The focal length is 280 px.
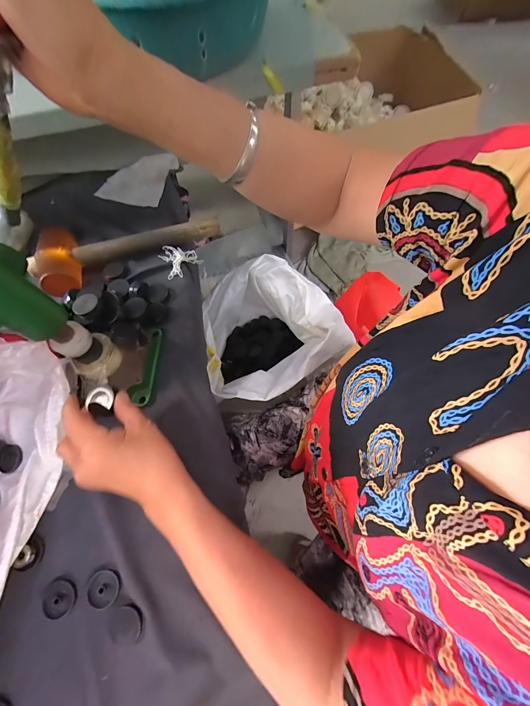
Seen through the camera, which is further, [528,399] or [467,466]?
[467,466]

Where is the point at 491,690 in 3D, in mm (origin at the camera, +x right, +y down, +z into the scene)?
(126, 188, 158)

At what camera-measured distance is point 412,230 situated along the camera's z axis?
23.9 cm

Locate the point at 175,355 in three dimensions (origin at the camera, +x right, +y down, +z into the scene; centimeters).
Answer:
(-12.8, 0.3, 40.3)

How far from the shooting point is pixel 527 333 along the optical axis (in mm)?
165

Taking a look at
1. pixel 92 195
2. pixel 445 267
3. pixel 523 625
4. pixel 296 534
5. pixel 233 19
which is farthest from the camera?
pixel 296 534

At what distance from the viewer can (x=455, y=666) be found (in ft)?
0.58

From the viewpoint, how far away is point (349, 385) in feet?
1.01

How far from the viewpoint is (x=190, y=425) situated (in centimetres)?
36.0

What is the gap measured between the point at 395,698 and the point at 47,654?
13.31 inches

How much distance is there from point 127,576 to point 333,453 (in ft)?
0.87

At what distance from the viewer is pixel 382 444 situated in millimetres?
256

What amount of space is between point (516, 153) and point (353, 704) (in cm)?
38.9

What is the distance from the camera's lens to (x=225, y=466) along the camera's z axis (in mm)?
343

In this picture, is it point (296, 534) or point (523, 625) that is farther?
point (296, 534)

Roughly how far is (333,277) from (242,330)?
0.49m

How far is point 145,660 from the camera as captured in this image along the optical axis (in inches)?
11.06

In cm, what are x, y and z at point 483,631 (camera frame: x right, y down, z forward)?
(12.6, 16.1, 16.4)

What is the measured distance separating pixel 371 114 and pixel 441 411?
1.48 metres

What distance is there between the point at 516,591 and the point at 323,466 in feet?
0.74

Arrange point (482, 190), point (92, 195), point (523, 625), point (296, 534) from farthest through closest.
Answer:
point (296, 534) → point (92, 195) → point (482, 190) → point (523, 625)

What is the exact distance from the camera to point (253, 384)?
0.47 m
